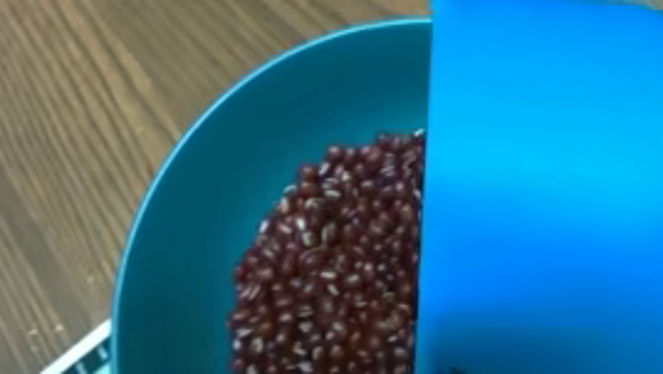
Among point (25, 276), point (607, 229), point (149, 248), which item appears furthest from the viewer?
point (25, 276)

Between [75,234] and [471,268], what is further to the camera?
[75,234]

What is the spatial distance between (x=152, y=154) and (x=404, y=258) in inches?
5.57

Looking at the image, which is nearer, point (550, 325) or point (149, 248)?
point (550, 325)

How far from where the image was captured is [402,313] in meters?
0.262

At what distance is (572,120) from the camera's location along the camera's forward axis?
3.88 inches

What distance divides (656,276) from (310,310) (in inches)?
7.07

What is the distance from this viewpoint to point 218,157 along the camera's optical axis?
25.4 centimetres

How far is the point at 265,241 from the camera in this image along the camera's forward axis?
0.278m

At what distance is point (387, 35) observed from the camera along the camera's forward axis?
0.240m

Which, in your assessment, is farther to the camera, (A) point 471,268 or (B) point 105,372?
(B) point 105,372

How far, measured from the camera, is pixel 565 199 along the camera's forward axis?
0.096m

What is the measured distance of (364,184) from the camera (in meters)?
0.276

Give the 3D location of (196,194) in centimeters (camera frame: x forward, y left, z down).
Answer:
(25.4, 4.0, 0.2)

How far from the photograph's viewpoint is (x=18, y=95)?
1.244ft

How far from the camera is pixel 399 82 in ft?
0.861

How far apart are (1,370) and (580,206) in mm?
307

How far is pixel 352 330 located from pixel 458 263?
171mm

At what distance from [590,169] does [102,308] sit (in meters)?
0.282

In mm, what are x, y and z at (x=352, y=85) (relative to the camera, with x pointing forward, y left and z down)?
(260, -7, -33)

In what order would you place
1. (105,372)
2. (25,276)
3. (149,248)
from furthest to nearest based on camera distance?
(25,276) > (105,372) > (149,248)

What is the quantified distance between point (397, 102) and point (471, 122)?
0.174 meters

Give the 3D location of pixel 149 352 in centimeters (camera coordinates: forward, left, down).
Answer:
(24.2, 5.1, 4.7)
